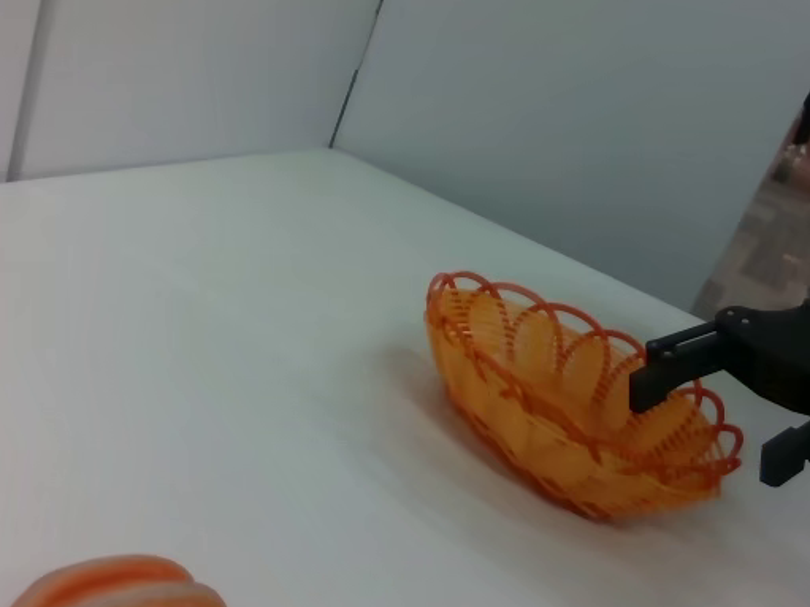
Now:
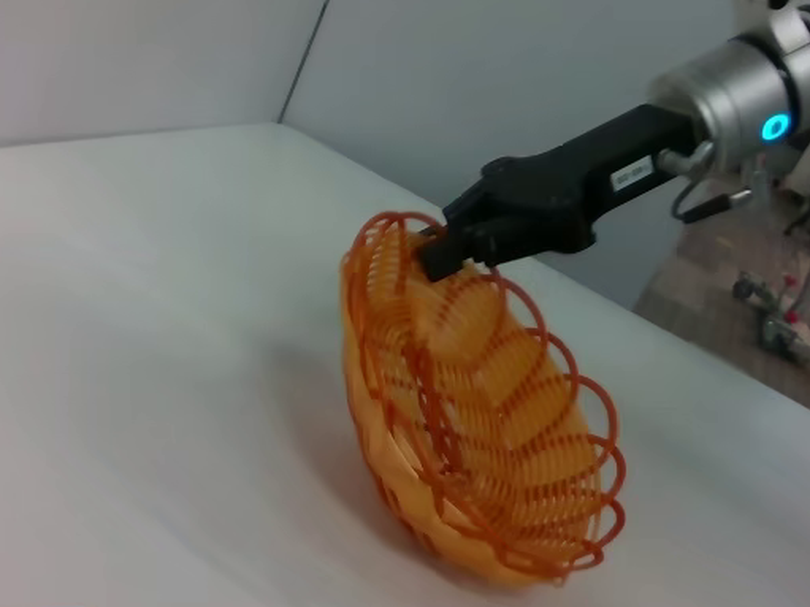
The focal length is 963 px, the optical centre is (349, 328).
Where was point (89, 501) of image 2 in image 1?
[159, 477]
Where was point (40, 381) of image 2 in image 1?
[112, 375]
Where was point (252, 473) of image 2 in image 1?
[309, 455]
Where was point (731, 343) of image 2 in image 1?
hidden
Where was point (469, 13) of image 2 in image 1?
[510, 32]
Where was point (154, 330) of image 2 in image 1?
[215, 331]
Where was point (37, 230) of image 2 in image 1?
[105, 246]
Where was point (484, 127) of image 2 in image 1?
[529, 141]
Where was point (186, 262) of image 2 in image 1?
[243, 272]
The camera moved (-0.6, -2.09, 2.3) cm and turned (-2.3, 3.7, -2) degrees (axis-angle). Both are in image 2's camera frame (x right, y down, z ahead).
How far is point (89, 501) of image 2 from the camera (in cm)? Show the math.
Same point in image 1: (159, 477)
Lens distortion: small
Corrected for the turn = (159, 477) rotated by (2.3, -3.7, 2) degrees = (90, 432)
Disparity in y = 432 − 501 = -69 px
Pixels from centre = 432 − 328 = 104 px
Depth = (focal length × move down − pixels from centre × move ahead) ÷ disparity = (963 × (-2.09) − 104 × 2.3) ÷ (-69) = (-2012.67 − 239.2) ÷ (-69) = -2251.87 ÷ (-69) = 32.6 cm
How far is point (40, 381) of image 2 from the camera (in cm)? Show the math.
Same point in image 1: (112, 375)
Lens distortion: small
Corrected for the turn = (112, 375) rotated by (2.3, -3.7, 2) degrees = (44, 327)
Disparity in y = 327 − 381 = -54 px
Pixels from centre = 327 − 328 = -1 px
Depth = (focal length × move down − pixels from centre × move ahead) ÷ disparity = (963 × (-2.09) − (-1) × 2.3) ÷ (-54) = (-2012.67 − (-2.3)) ÷ (-54) = -2010.37 ÷ (-54) = 37.2 cm
